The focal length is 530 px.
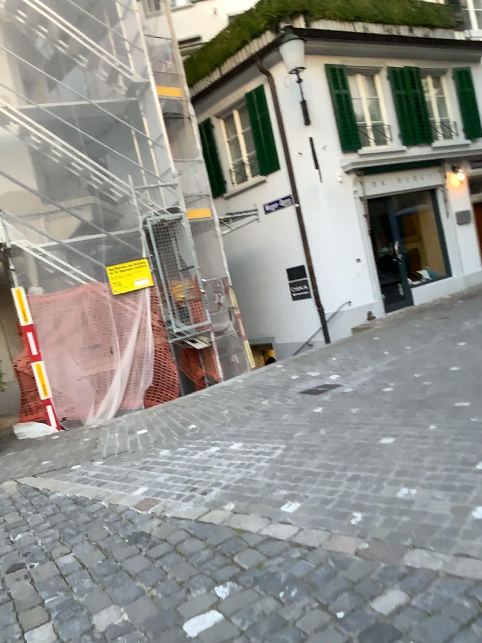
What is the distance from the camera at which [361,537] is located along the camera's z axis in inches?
105

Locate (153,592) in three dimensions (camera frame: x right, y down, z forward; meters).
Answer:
(-0.42, 1.35, 2.58)

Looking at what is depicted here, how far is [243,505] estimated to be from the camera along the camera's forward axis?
3373 millimetres

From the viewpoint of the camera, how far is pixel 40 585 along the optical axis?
2.88m

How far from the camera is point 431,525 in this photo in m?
2.62

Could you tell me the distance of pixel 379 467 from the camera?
3451mm

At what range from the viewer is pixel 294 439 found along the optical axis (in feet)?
14.5

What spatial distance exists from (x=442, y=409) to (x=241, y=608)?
2638 mm

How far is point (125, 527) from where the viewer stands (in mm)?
3443

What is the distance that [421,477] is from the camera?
3158 mm

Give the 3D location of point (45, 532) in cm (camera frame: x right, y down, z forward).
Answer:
(-133, 149, 364)

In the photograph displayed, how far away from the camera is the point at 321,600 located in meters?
2.25

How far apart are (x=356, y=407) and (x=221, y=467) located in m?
1.47

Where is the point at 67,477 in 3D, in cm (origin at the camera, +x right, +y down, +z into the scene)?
(-156, 147, 482)

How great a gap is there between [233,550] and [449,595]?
1.15 meters
